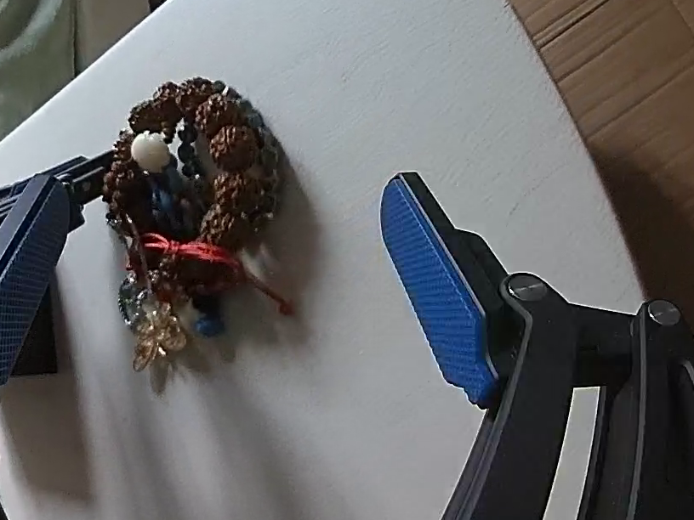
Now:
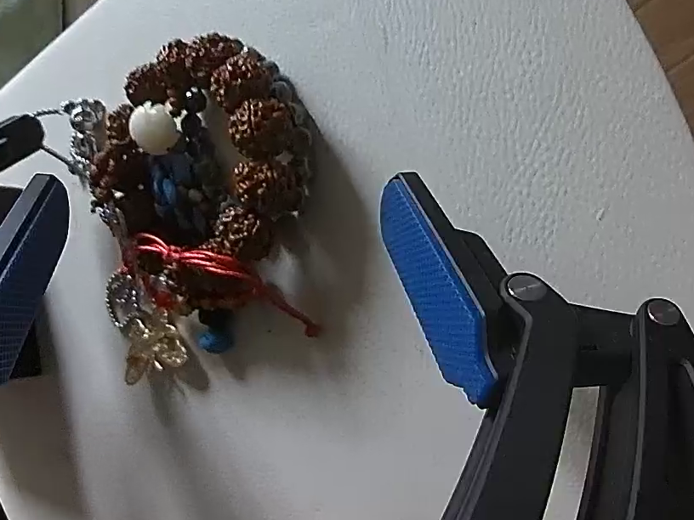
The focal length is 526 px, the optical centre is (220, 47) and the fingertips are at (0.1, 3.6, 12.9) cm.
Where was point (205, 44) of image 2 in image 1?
[191, 85]
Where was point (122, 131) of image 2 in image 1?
[125, 154]
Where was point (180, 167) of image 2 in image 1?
[173, 181]
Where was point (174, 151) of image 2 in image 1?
[168, 169]
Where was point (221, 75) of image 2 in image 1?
[204, 108]
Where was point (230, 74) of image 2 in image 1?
[211, 107]
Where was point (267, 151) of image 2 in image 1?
[239, 165]
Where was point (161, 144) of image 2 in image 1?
[156, 163]
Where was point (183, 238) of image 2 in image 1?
[176, 236]
